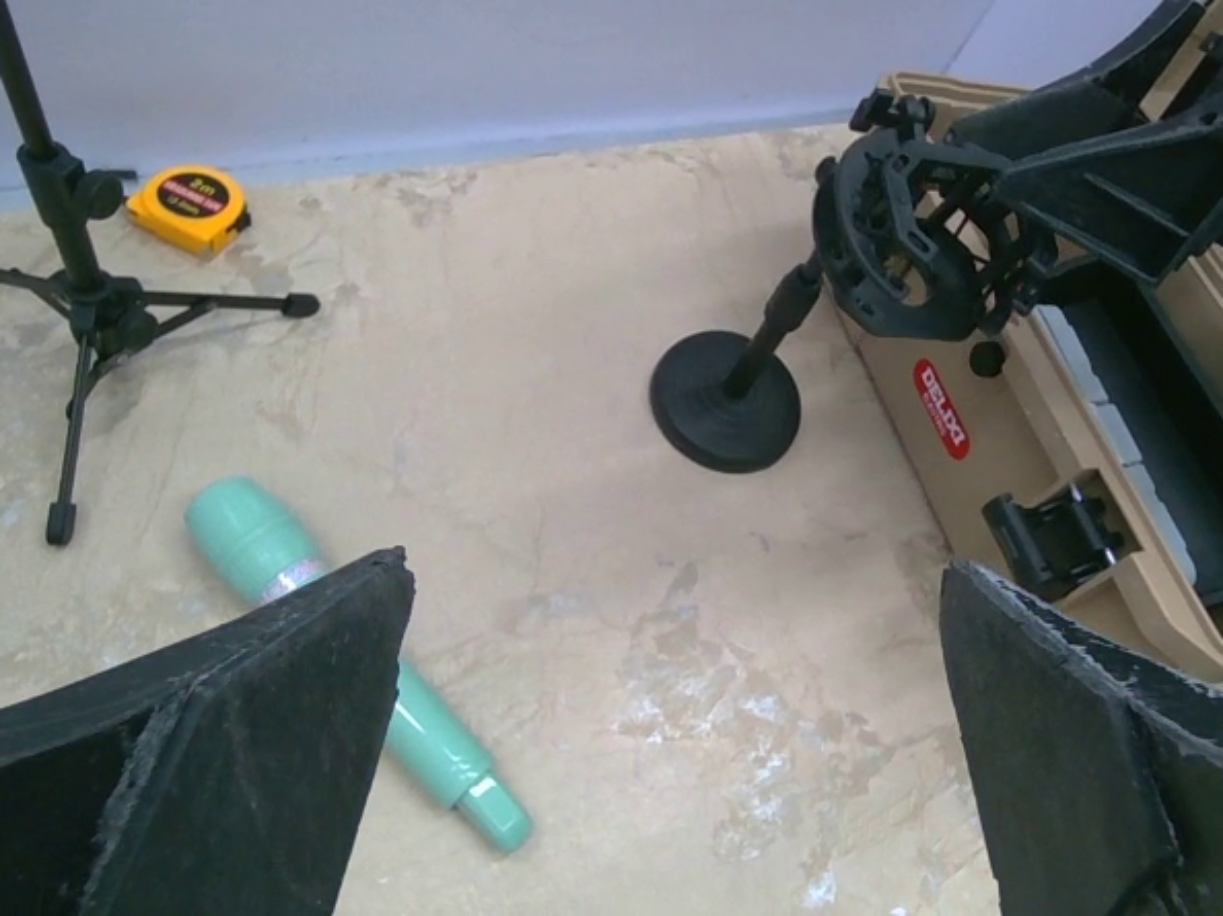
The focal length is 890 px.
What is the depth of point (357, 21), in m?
0.579
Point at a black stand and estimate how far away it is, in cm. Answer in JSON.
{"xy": [725, 400], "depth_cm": 62.0}
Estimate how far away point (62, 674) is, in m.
0.412
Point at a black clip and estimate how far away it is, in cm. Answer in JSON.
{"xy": [1059, 544], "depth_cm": 46.7}
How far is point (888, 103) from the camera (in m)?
0.389
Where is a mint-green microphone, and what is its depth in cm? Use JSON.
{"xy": [258, 546], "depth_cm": 43.4}
